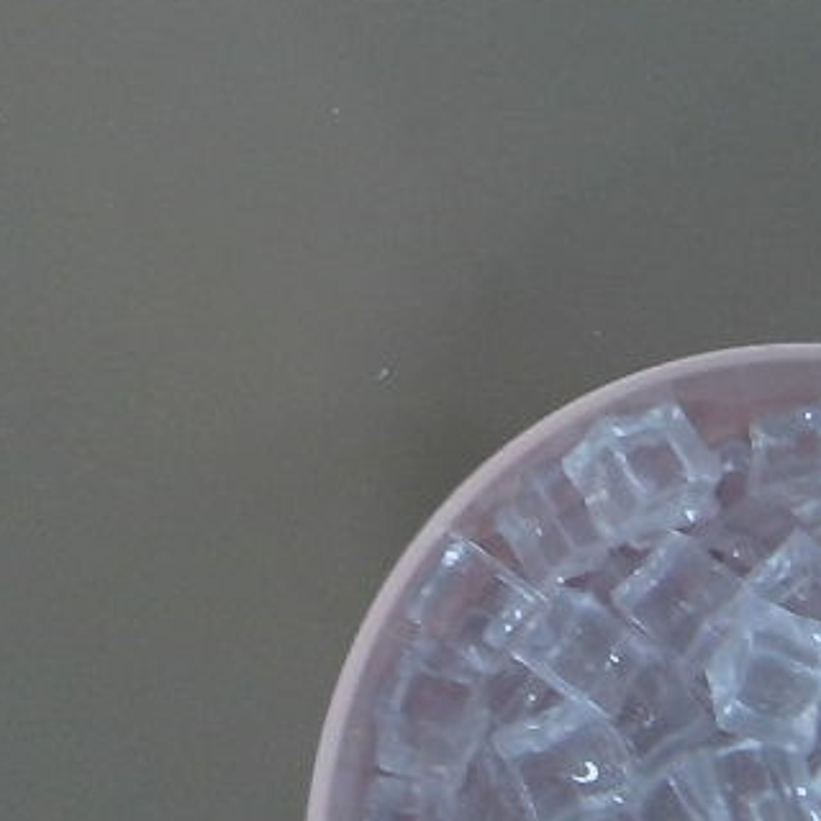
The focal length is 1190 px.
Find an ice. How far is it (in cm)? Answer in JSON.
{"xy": [778, 678], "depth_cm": 26.0}
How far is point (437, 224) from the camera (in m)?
0.34
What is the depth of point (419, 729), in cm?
25.8
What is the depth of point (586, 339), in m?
0.34
